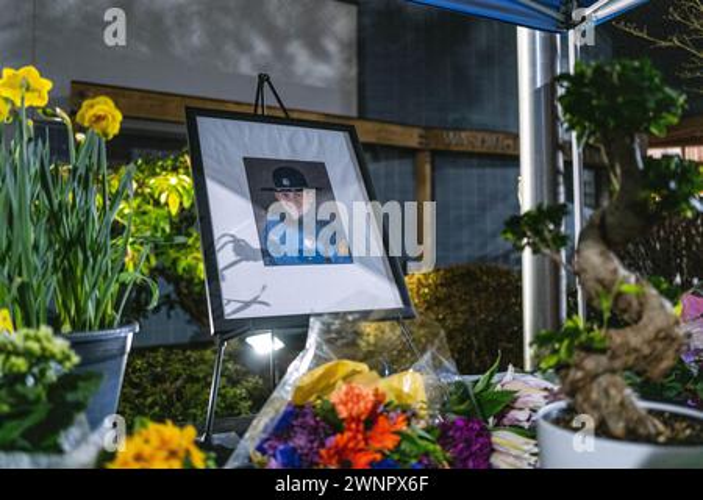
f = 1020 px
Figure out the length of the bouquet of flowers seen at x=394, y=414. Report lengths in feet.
1.5 feet
